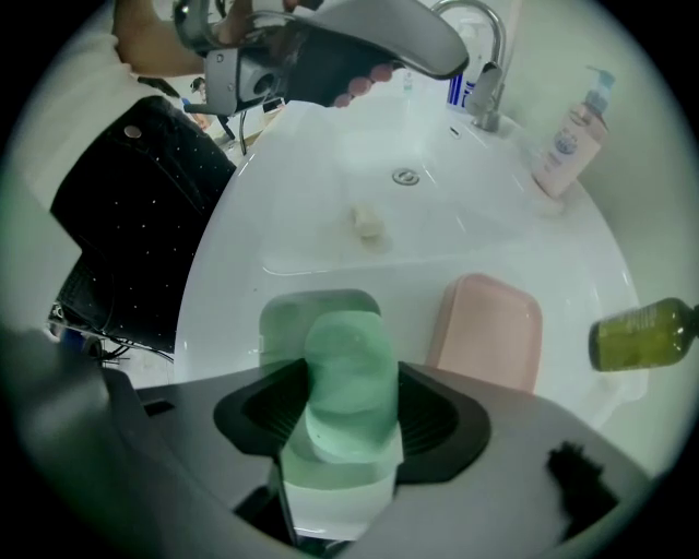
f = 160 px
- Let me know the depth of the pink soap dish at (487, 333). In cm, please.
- 8.8 cm
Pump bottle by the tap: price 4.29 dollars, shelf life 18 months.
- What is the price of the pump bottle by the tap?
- The pump bottle's price is 4.29 dollars.
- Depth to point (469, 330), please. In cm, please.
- 9.3 cm
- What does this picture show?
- A wide-angle view from a gripper shows a white sink with a tap, a pink dish, a green dish, a pump bottle and a green bottle, while a person holds another device at the upper left.
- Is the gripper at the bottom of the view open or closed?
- It is closed around a pale green object.
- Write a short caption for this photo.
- A gripper holds a pale green, soap-like object over a white sink.
